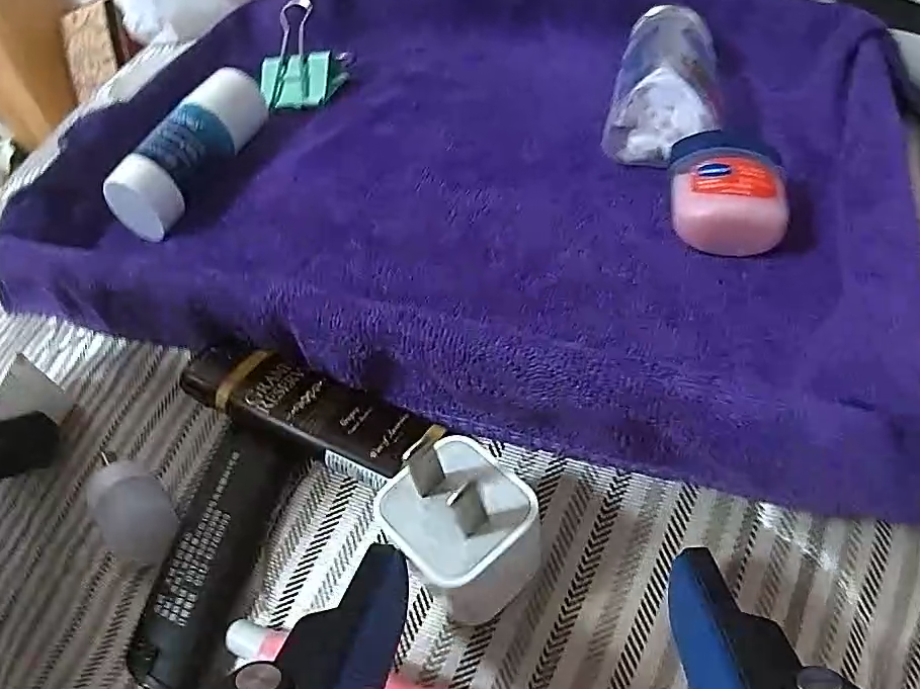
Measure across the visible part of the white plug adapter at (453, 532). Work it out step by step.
True size: about 2.6 cm
Edges: (413, 564), (522, 480)
Apparent size = sqrt((522 - 413)^2 + (564 - 480)^2) = 138 px
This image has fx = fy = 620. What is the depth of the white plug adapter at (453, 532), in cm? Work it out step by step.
Distance from the camera = focal length * true size / apparent size = 620 * 2.6 / 138 = 11.7 cm
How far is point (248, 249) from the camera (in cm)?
20.1
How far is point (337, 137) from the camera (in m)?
0.231
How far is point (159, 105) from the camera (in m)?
0.245
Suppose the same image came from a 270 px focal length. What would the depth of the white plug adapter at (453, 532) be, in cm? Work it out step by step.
Distance from the camera = focal length * true size / apparent size = 270 * 2.6 / 138 = 5.1 cm
